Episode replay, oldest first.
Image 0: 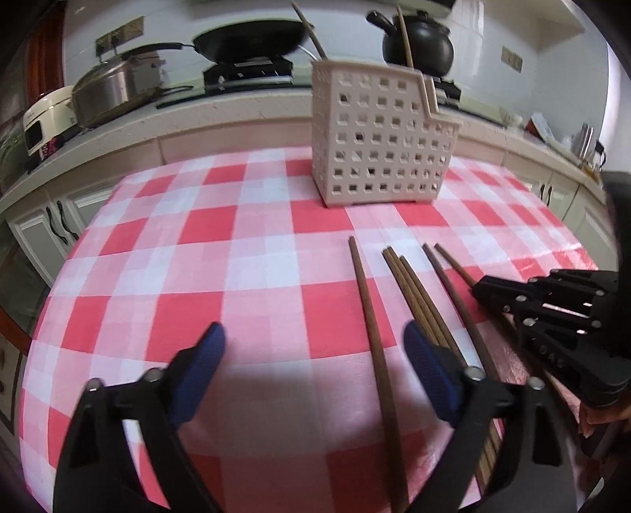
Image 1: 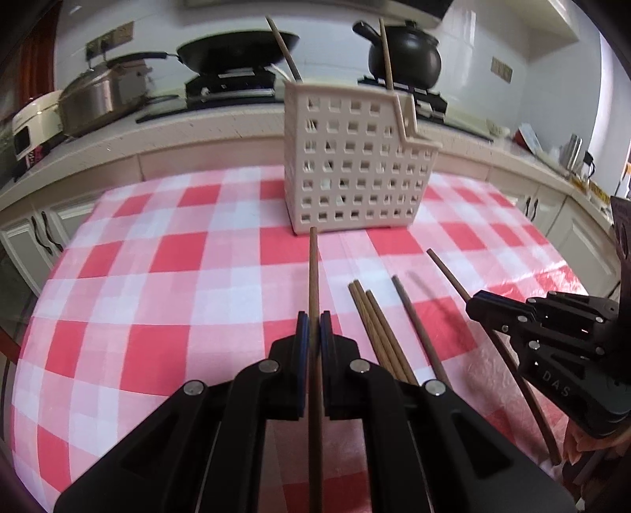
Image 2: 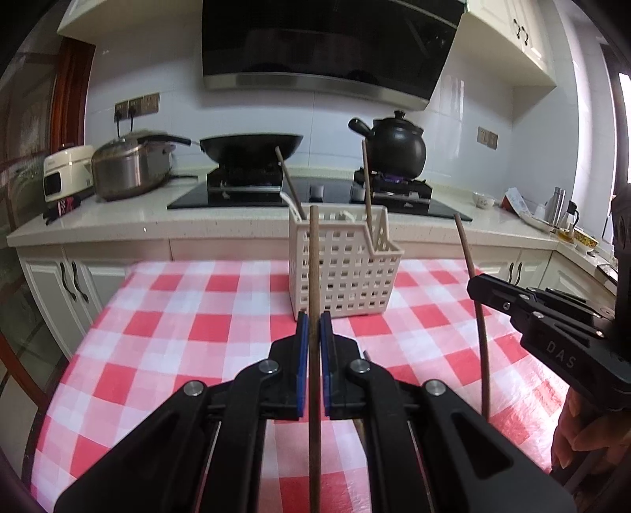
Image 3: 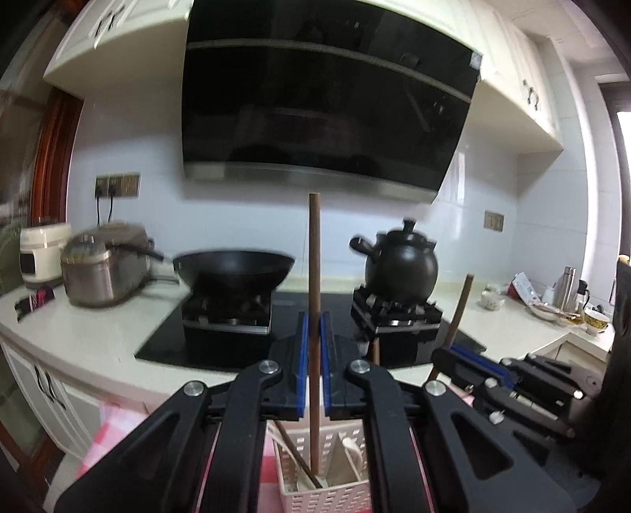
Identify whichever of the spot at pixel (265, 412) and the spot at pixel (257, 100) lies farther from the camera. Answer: the spot at pixel (257, 100)
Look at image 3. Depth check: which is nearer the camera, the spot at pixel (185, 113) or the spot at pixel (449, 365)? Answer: the spot at pixel (449, 365)
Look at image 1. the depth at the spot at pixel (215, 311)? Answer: approx. 6.9 inches
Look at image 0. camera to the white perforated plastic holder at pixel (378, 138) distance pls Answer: approx. 7.8 inches
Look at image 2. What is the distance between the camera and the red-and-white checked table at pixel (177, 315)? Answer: approx. 12.4 inches
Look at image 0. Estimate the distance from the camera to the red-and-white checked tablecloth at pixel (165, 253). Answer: approx. 7.7 inches
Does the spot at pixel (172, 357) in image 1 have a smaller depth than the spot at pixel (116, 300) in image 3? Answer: yes
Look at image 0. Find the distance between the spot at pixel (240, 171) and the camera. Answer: approx. 12.2 inches
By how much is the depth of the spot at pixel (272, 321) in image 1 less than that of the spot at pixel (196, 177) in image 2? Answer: 26.4 inches
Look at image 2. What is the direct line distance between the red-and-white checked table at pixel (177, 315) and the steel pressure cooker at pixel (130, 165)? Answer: approx. 21.8 inches
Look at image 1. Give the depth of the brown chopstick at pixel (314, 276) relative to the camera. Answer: approx. 5.9 inches
